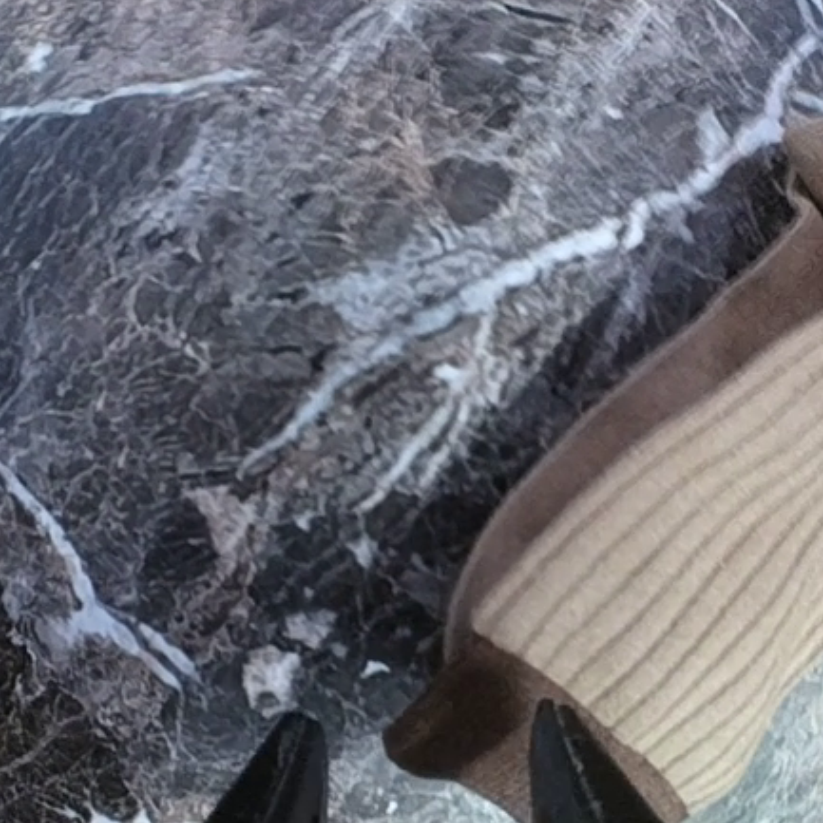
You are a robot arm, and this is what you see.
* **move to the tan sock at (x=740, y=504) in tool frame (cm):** 5.6 right, 2.3 up, 2.7 forward
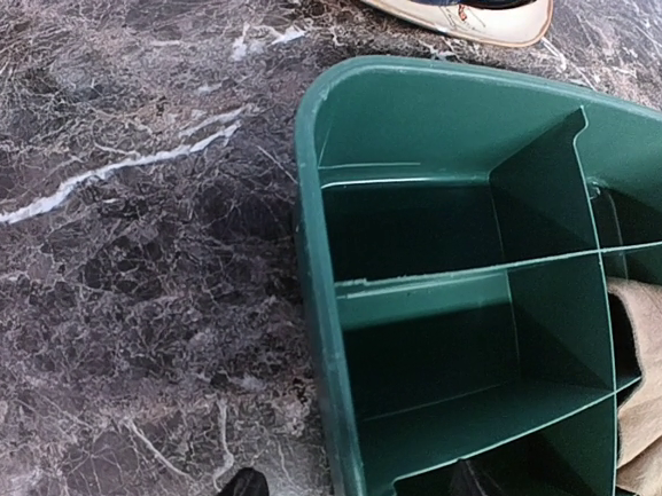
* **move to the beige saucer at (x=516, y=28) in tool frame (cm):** 10.7 right, 15.0 up, 19.5 forward
